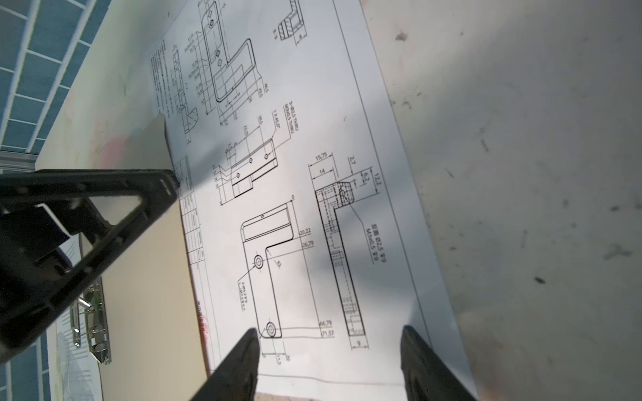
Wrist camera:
1. Tell me the distance from the camera to the surface at (520, 65).
7.9 cm
2. Give me the range from the camera to the surface at (474, 211).
8.7 cm
3. Not the pixel distance, the real one: how far is the surface at (474, 211) from the surface at (520, 65)?
5.0 cm
4. Say how far the surface at (156, 106) is from the surface at (120, 389).
30.4 cm
5. how far away is the surface at (411, 96) from the camera in this shot
9.8 cm
